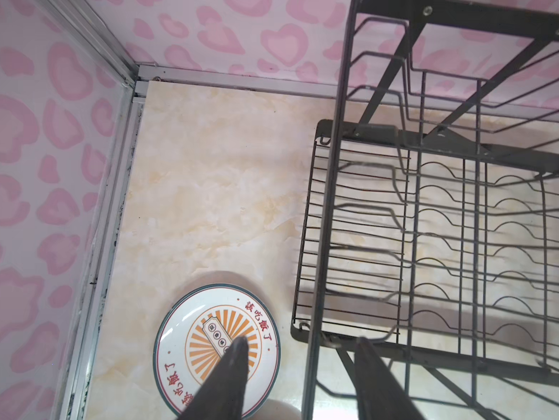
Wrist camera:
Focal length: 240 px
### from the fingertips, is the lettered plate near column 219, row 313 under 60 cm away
yes

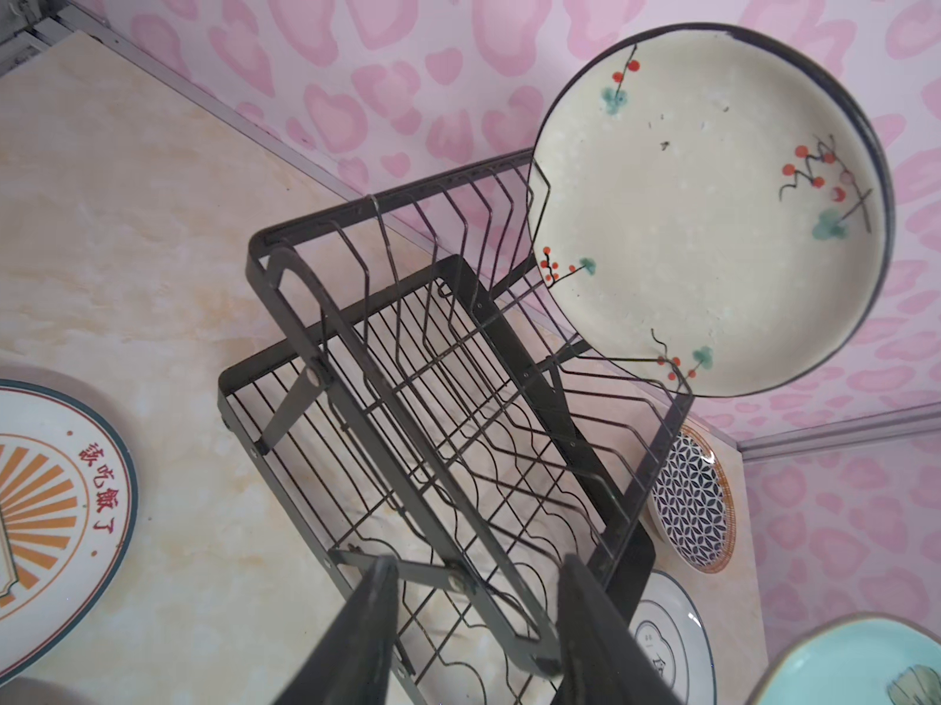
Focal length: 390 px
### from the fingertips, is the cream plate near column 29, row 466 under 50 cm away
yes

